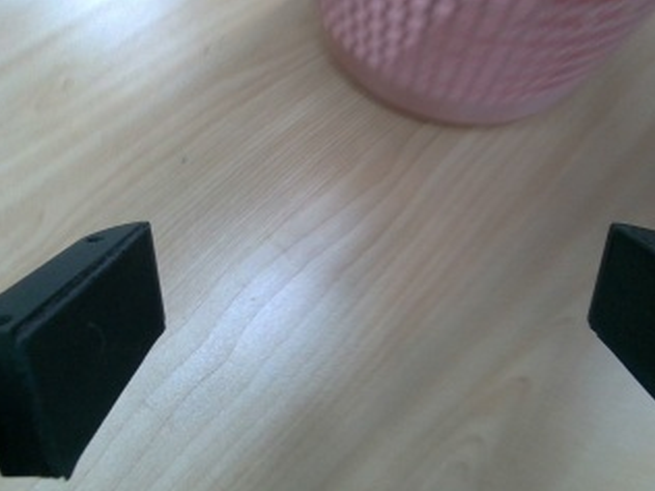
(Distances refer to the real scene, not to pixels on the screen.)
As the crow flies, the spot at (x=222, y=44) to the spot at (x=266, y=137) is 7 centimetres.
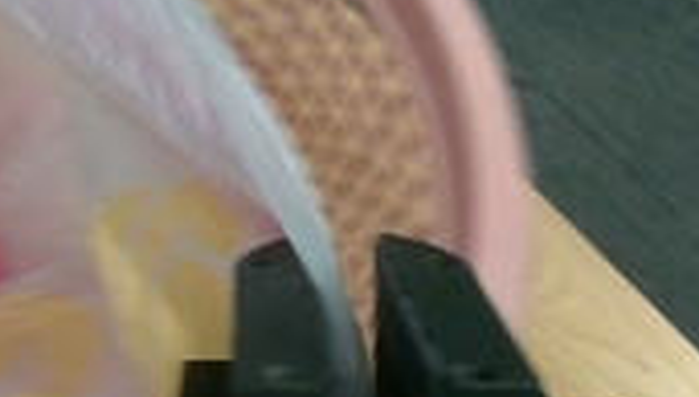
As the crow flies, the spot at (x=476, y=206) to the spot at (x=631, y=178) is 124 centimetres.
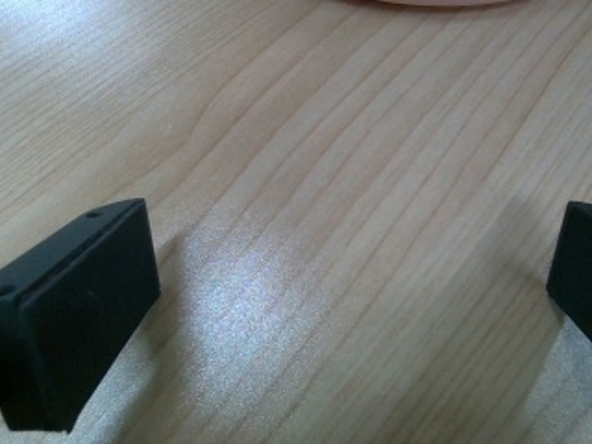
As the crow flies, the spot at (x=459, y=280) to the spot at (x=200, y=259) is 7 centimetres.
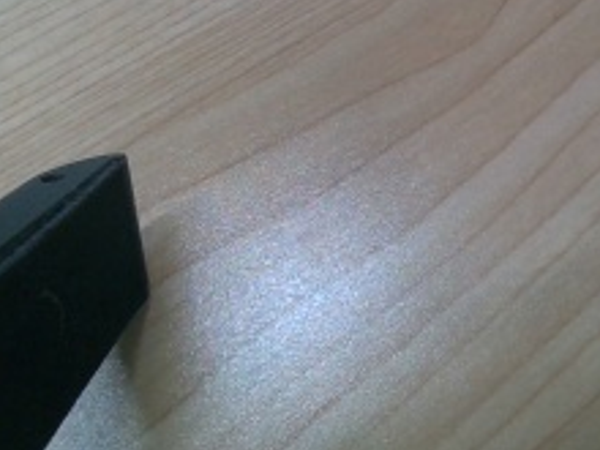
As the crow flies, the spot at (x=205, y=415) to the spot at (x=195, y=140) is 5 centimetres.
